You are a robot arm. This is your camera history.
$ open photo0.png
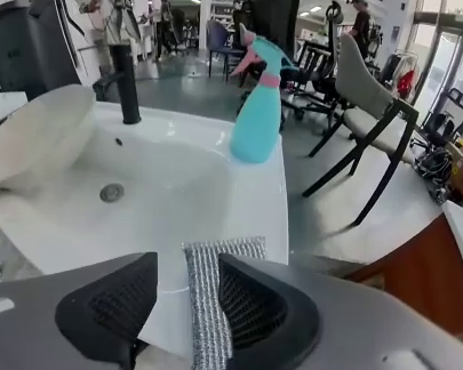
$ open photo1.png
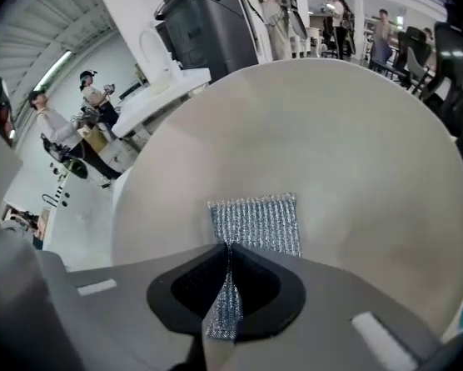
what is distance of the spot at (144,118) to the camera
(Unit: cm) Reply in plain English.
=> The z-distance from the camera to the spot at (144,118) is 42.5cm.
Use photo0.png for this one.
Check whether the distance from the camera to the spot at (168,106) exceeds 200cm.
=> No.
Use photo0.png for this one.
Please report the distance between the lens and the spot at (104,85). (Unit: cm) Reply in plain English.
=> The z-distance from the camera to the spot at (104,85) is 21.3cm.
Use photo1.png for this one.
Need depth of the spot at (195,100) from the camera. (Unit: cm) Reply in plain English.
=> Relative to the camera, the spot at (195,100) sits at a depth of 14.0cm.
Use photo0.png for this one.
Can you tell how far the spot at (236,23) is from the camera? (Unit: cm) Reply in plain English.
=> The camera's distance to the spot at (236,23) comes out to 194.1cm.
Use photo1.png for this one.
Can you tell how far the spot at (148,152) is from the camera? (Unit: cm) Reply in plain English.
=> The camera is separated from the spot at (148,152) by 13.3cm.
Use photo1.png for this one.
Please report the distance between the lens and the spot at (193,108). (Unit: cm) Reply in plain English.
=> From where the picture was taken, the spot at (193,108) is about 14.3cm away.
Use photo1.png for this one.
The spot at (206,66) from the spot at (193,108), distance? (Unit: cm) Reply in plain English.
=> The direct distance between the spot at (206,66) and the spot at (193,108) works out to 93.5cm.
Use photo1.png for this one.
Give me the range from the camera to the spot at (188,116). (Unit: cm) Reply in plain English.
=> From the look of it, the spot at (188,116) is 14.5cm from the camera.
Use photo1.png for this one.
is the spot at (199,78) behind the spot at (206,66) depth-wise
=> No.
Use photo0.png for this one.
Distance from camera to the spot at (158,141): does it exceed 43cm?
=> No.
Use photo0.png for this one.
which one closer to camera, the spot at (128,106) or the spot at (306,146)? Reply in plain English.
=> Of the spot at (128,106) and the spot at (306,146), the camera is closer to the spot at (128,106).
